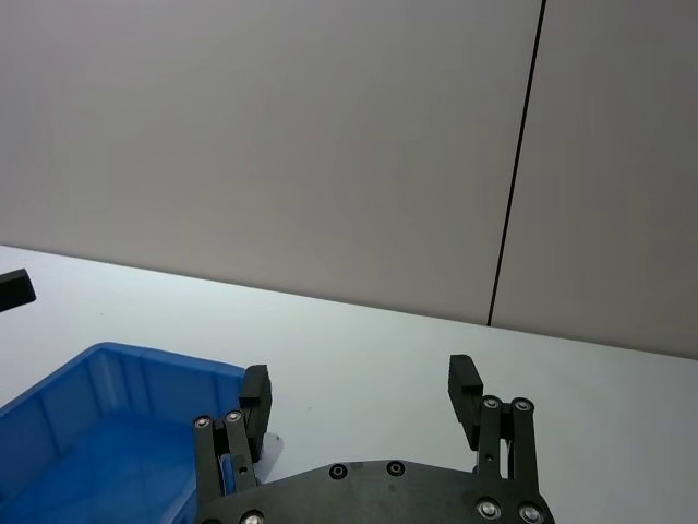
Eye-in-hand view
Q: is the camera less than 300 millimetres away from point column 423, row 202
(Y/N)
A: N.
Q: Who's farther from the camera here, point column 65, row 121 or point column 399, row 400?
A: Point column 65, row 121.
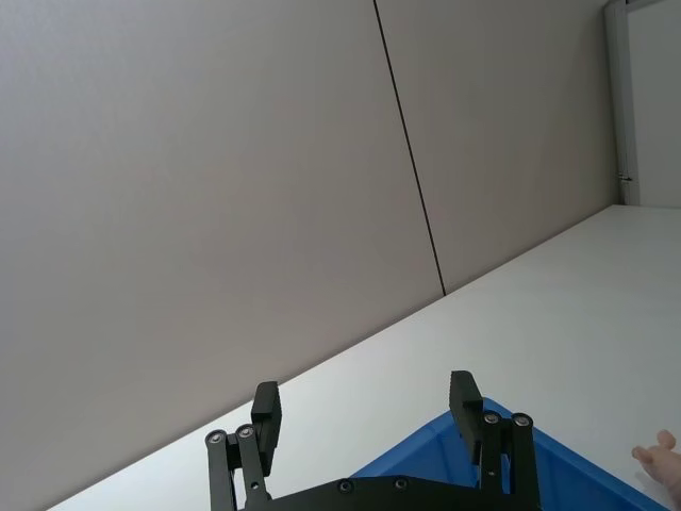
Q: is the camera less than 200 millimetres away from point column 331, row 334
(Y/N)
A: N.
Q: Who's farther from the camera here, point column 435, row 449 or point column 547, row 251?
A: Point column 547, row 251.
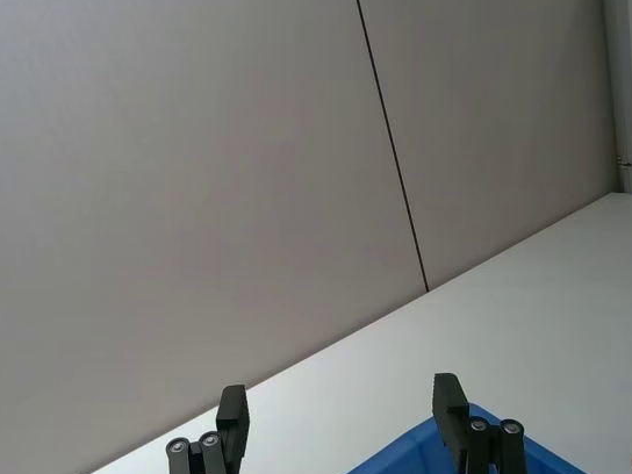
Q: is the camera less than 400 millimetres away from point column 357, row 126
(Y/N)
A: N.
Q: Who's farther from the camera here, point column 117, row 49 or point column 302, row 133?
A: Point column 302, row 133.
